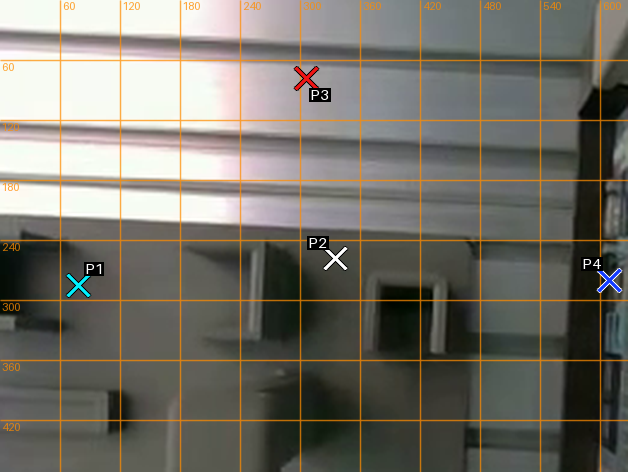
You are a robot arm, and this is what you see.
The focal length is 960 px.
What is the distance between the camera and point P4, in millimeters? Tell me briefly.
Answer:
About 367 millimeters from the camera.
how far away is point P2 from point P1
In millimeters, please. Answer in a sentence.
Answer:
I get 108 millimeters.
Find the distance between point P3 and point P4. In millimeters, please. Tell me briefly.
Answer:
Around 155 millimeters.
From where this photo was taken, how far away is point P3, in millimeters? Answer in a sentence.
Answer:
I'd estimate 419 millimeters.
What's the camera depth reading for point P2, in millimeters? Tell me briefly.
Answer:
Roughly 403 millimeters from the viewpoint.
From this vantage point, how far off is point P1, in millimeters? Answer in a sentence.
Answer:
I'd say 416 millimeters.
